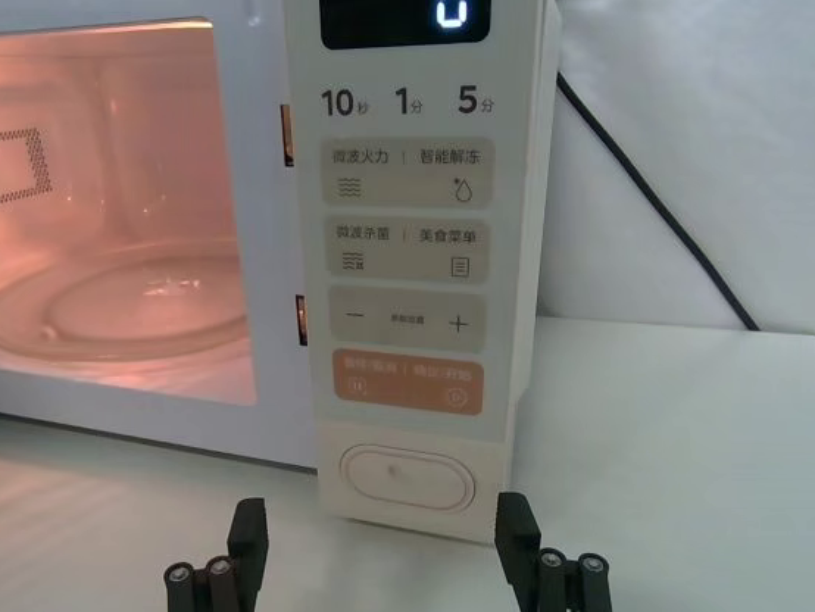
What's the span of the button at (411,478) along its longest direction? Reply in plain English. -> 5.7 cm, roughly.
